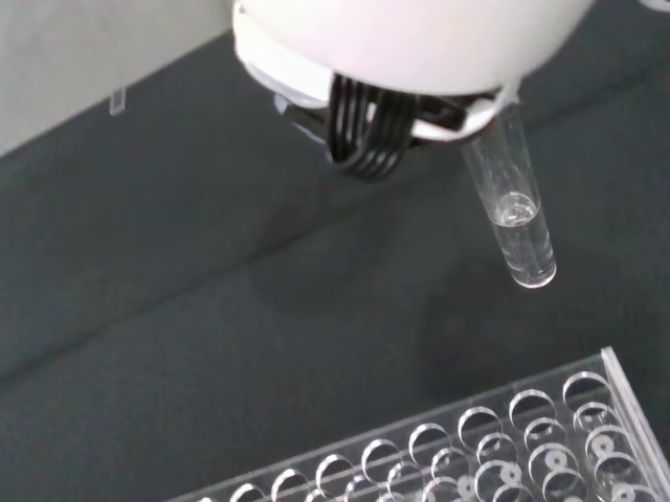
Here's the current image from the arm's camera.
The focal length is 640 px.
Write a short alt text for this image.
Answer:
A robot gripper with a clear test tube of liquid above a dark surface, near a transparent rack.
Pixel column 116, row 410 or pixel column 484, row 332, which one's closer?
Answer:
Pixel column 484, row 332.
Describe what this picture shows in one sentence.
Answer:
A white gripper with black ribbed fingers is above a dark surface, next to a clear tube partly filled with clear liquid, with a clear rack full of round holes in the lower part of the view.
If I'm looking through this camera, how far away is pixel column 400, row 307?
Answer:
~426 millimetres.
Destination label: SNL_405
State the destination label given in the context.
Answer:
The destination label is SNL_405.
From this vantage point, how far off is the tube located at column 513, row 214?
Answer:
~291 millimetres.
Report the depth value at pixel column 203, row 217.
Answer:
~558 millimetres.
